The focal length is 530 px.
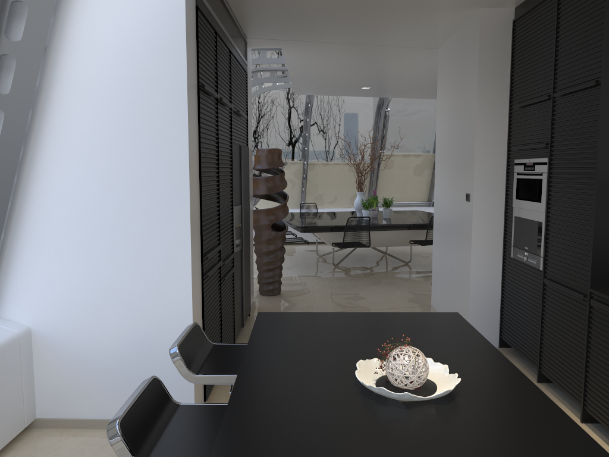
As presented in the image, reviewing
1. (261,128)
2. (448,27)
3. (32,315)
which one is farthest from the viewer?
(261,128)

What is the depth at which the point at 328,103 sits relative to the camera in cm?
1076

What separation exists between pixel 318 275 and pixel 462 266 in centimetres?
325

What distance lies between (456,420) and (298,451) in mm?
481

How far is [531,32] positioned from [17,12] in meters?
3.52

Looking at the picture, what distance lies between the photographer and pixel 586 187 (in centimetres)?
324

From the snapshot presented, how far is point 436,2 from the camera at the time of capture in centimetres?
423

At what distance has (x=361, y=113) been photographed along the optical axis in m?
11.0

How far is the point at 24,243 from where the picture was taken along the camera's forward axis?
311cm

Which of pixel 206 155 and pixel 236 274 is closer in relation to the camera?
pixel 206 155

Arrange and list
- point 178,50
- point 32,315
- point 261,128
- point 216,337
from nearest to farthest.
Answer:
point 178,50
point 32,315
point 216,337
point 261,128

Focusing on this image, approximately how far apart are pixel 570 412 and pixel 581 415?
0.48ft

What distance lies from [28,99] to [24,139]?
0.22m

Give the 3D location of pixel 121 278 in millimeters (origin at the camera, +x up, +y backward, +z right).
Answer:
(-293, -3116, -1084)

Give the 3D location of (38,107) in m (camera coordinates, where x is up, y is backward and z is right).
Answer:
(0.69, -3.02, -1.52)

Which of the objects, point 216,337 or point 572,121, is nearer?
point 572,121

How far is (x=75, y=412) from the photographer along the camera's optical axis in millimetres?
3217

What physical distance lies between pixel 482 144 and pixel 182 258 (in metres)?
2.78

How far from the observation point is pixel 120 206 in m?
3.07

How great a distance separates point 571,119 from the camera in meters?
3.43

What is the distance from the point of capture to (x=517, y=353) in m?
4.54

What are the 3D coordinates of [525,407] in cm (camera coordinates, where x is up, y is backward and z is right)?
(-54, -159, 67)

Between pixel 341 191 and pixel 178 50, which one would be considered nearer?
pixel 178 50
